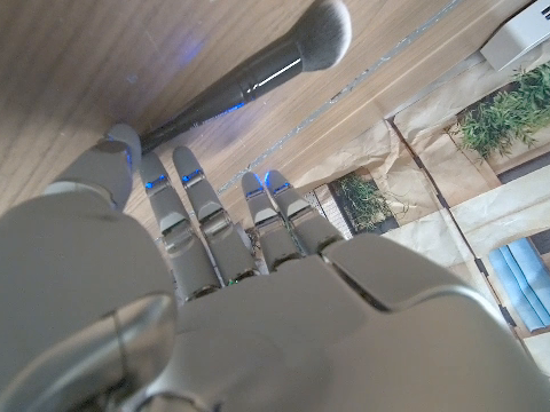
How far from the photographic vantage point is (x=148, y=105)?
4.80 inches

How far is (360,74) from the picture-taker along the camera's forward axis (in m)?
0.257

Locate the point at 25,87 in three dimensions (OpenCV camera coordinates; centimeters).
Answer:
(-8.7, -3.8, 7.9)

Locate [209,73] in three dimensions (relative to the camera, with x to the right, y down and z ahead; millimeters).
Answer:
(-35, -63, 130)

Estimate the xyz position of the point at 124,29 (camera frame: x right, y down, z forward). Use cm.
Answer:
(-5.4, -5.8, 8.6)

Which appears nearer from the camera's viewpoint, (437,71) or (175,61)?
(175,61)

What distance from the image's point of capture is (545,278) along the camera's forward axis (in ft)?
1.444

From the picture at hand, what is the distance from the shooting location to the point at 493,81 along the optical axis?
18.31 inches

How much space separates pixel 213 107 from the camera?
0.141 metres

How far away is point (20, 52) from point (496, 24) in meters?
0.533

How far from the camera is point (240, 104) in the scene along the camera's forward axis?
0.482ft

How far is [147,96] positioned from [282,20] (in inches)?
2.97

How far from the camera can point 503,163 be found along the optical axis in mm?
453

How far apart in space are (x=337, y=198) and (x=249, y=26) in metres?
0.429

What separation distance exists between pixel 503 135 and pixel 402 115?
14.4cm

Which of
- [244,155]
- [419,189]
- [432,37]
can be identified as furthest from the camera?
[419,189]

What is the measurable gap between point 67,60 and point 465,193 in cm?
53.3

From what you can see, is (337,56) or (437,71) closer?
(337,56)

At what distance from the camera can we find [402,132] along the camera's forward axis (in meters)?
0.503

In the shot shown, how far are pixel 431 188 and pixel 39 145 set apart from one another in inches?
20.45

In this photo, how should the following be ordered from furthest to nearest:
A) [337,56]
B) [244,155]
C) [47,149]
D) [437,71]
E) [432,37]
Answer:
[437,71] > [432,37] > [244,155] > [337,56] > [47,149]

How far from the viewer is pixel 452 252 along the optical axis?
46.1 centimetres

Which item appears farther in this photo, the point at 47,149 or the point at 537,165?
the point at 537,165
